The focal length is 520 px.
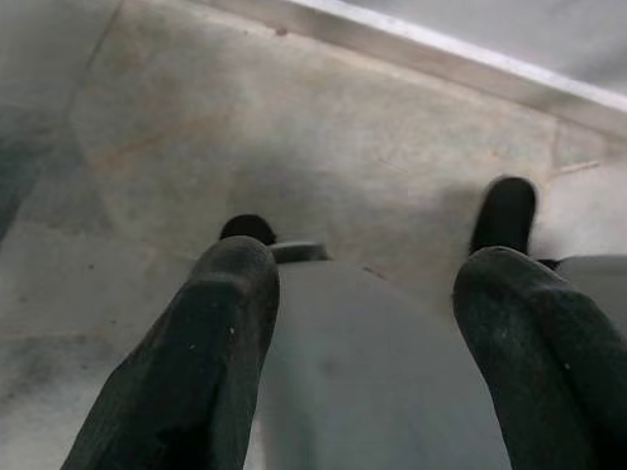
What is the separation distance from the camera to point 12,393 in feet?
1.970

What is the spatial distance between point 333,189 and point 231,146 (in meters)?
0.135

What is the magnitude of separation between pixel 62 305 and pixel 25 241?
0.085m

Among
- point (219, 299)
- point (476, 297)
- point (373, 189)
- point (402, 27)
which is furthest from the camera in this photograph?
point (373, 189)

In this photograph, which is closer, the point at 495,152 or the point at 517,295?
the point at 517,295

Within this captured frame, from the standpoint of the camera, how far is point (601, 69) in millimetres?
520

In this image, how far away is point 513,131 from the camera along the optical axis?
0.657 meters

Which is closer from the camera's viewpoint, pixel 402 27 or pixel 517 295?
pixel 517 295

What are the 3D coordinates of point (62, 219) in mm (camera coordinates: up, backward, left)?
(17, -596, 288)

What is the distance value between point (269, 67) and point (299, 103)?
0.182 feet

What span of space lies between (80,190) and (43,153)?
58 millimetres

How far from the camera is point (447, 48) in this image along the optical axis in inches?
21.79

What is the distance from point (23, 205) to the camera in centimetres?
59.0

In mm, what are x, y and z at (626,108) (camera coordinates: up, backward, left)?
(151, -587, -373)

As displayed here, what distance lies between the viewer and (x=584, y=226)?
0.681 meters

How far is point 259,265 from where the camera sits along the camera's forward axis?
90 mm

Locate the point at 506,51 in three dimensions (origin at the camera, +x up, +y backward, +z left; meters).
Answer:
(0.198, -0.538, -0.208)

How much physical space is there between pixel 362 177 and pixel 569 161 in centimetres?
28.7

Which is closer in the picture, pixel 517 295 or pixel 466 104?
pixel 517 295

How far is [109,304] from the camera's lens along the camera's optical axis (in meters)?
0.608

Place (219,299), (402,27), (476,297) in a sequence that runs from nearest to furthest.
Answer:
(219,299) < (476,297) < (402,27)

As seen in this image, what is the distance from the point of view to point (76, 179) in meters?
0.595

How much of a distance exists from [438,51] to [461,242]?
0.796ft
